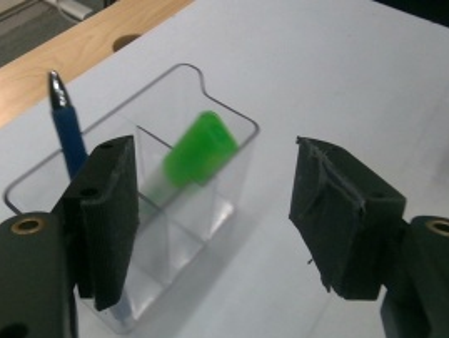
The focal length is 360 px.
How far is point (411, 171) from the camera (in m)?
0.305
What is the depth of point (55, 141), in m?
0.310
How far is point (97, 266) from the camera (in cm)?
8.6
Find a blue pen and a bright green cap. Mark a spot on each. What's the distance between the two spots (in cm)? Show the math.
Blue pen: pixel (62, 109), depth ≈ 15.9 cm
Bright green cap: pixel (206, 148), depth ≈ 16.7 cm
Difference across the image ≈ 6.5 cm
Depth difference = 16.7 - 15.9 = 0.8 cm
Straight-line distance = sqrt(difference across the image^2 + depth difference^2) = sqrt(6.5^2 + 0.8^2) = 6.5 cm
